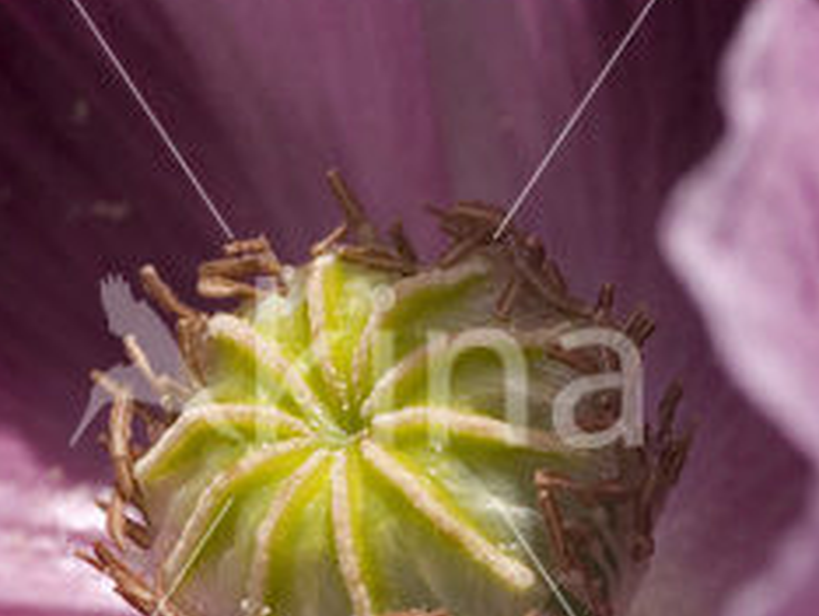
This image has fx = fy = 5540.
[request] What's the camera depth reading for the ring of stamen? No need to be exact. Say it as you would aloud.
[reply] twenty-seven centimetres
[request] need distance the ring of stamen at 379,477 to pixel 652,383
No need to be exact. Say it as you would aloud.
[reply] two centimetres
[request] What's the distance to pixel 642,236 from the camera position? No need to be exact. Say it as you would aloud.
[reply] twenty-eight centimetres
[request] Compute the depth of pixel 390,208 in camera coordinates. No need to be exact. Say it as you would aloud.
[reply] twenty-nine centimetres
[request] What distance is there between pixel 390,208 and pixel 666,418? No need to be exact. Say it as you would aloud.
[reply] two centimetres
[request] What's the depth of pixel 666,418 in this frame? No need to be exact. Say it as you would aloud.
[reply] twenty-seven centimetres
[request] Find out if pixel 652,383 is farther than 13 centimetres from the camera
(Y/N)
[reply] Y
